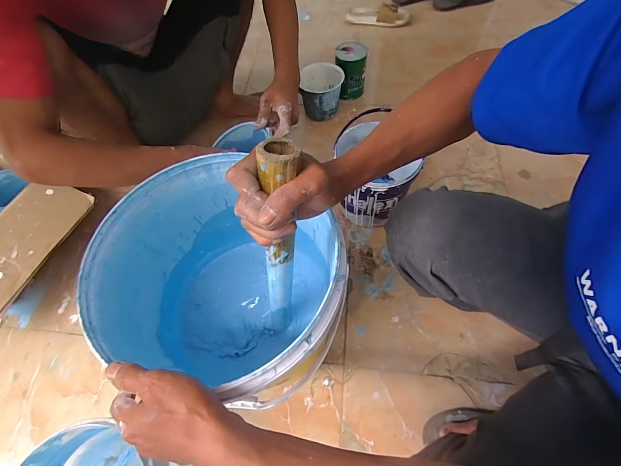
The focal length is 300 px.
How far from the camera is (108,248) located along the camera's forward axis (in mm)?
383

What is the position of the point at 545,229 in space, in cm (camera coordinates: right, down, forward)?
(27.1, -0.4, 35.1)

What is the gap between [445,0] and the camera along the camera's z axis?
1.29 meters

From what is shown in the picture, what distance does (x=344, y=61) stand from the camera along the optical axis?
90.6cm

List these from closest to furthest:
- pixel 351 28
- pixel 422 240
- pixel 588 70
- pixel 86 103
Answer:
1. pixel 588 70
2. pixel 422 240
3. pixel 86 103
4. pixel 351 28

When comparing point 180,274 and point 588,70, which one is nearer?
point 588,70

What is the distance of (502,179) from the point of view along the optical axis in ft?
2.64

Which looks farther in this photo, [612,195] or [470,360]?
[470,360]

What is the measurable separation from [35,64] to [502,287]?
72.6 cm

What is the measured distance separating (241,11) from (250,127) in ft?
0.98

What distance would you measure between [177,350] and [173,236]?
19.1 centimetres

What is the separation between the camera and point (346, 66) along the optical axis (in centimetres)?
91.8

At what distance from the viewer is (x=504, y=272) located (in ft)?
1.13

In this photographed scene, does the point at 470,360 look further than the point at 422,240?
Yes

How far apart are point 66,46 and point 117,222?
13.85 inches

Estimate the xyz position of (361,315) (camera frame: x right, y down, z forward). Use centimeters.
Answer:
(11.1, 17.9, 65.6)

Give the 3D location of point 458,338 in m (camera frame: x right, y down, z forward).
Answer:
(0.307, 0.219, 0.627)

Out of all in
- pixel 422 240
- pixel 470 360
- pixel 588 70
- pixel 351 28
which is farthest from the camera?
pixel 351 28

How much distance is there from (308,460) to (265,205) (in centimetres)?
19.5

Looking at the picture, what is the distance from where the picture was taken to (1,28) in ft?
1.34

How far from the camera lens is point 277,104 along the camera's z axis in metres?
0.60

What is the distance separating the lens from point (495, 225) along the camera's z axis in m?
0.33

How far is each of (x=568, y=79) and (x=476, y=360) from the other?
0.55 m
